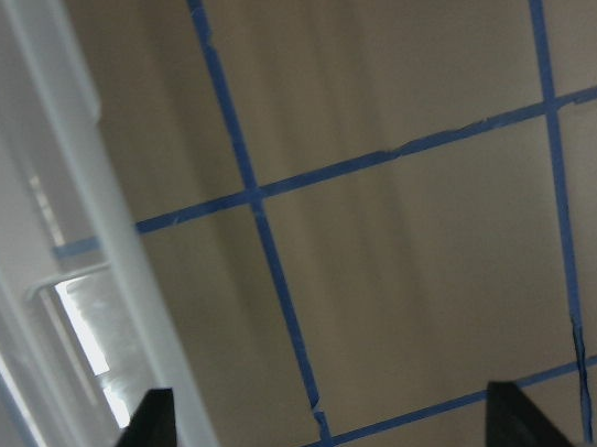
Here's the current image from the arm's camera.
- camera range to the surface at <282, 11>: 34 centimeters
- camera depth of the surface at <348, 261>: 40 centimeters
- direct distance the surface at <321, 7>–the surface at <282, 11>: 3 centimeters
